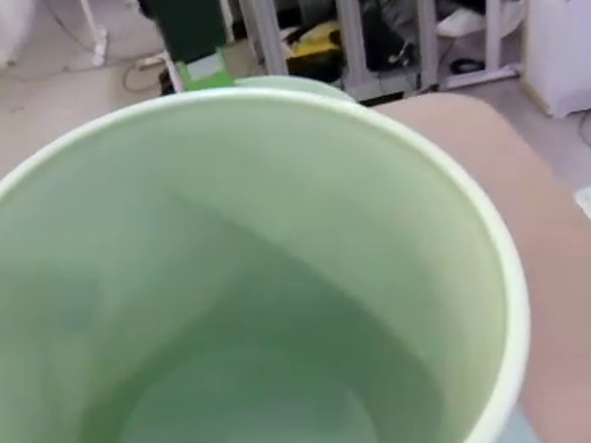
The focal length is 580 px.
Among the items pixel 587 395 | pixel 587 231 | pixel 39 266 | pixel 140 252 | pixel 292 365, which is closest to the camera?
pixel 39 266

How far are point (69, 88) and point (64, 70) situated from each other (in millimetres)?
255

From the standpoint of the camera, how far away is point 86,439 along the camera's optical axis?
0.417ft

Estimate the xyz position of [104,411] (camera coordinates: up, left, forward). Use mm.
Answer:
(-48, 48, 135)

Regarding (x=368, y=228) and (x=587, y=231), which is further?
(x=587, y=231)

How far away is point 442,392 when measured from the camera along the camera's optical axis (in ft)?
0.371

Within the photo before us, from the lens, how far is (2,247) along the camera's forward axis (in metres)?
0.102

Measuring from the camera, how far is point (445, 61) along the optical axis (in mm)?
2356

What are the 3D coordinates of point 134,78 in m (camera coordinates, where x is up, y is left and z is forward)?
(0.694, 0.754, 2.649)

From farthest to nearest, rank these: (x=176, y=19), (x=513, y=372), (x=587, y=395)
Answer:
(x=587, y=395) > (x=176, y=19) > (x=513, y=372)

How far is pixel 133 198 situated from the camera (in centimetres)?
12.4

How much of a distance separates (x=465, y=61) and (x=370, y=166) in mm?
2411

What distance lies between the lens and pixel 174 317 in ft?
0.473

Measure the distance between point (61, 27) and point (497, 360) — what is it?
3.936m

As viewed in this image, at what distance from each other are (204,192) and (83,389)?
0.182 feet

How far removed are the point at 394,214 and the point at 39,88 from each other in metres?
3.118

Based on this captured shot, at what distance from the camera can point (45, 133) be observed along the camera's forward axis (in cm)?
243.4

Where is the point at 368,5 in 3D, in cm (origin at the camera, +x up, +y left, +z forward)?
(82.0, -29.5, 210.3)

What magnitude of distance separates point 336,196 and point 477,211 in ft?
0.119

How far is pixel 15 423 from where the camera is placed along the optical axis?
9.7 centimetres

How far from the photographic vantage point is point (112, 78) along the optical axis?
8.848ft

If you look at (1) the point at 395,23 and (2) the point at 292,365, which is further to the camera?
(1) the point at 395,23

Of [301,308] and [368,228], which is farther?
[301,308]
